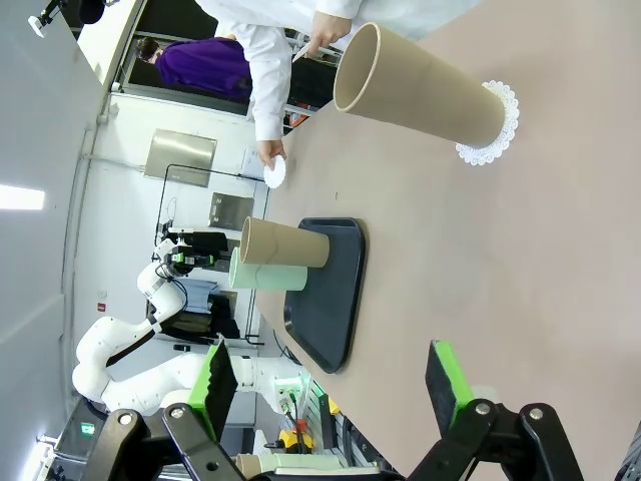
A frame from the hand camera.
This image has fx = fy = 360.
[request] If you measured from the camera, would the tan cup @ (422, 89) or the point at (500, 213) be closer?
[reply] Comparing the tan cup @ (422, 89) and the point at (500, 213), the smaller distance from the camera belongs to the tan cup @ (422, 89).
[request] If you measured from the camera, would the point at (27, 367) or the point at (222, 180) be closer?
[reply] Comparing the point at (27, 367) and the point at (222, 180), the smaller distance from the camera belongs to the point at (27, 367).
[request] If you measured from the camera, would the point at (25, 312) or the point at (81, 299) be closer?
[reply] Comparing the point at (25, 312) and the point at (81, 299), the smaller distance from the camera belongs to the point at (25, 312).
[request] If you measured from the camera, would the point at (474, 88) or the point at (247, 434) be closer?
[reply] Comparing the point at (474, 88) and the point at (247, 434), the smaller distance from the camera belongs to the point at (474, 88).
